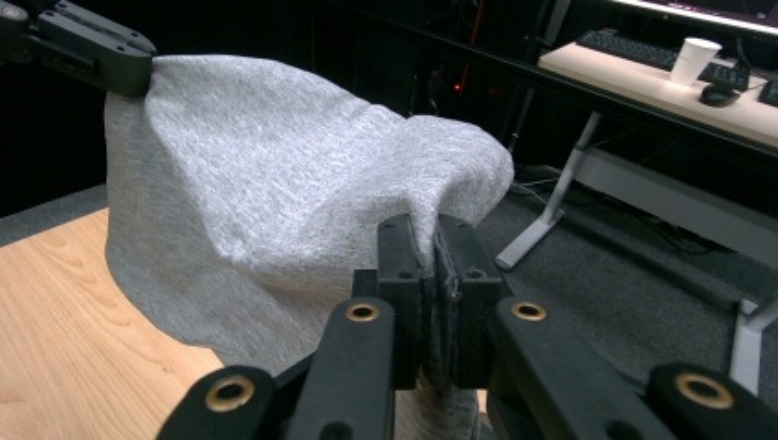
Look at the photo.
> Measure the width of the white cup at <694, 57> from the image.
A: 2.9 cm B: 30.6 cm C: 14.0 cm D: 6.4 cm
D
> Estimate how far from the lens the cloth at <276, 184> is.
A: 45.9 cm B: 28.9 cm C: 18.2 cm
C
